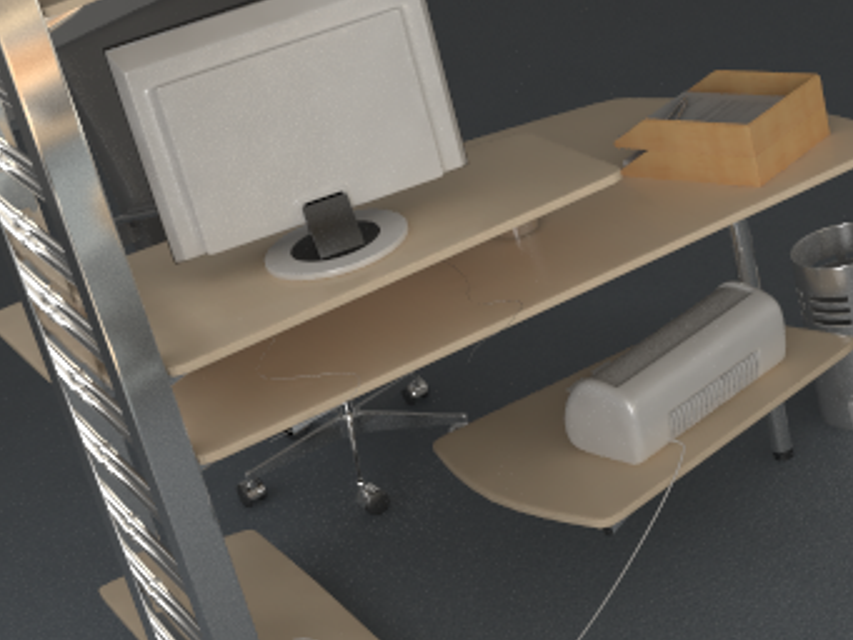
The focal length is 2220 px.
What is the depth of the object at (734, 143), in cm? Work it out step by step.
Edge pixels: (620, 137), (826, 137)
True size ≈ 37.3 cm
Size in pixels = 826 − 620 = 206 px
Depth = focal length × true size / size in pixels = 2220 × 37.3 / 206 = 402.0 cm
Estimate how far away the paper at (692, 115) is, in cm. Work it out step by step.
Edge pixels: (631, 129), (782, 135)
True size ≈ 27.2 cm
Size in pixels = √((782 − 631)² + (135 − 129)²) = 151 px
Depth = focal length × true size / size in pixels = 2220 × 27.2 / 151 = 399.9 cm
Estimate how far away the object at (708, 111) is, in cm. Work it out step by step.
Edge pixels: (620, 136), (823, 136)
True size ≈ 36.5 cm
Size in pixels = 823 − 620 = 203 px
Depth = focal length × true size / size in pixels = 2220 × 36.5 / 203 = 399.2 cm
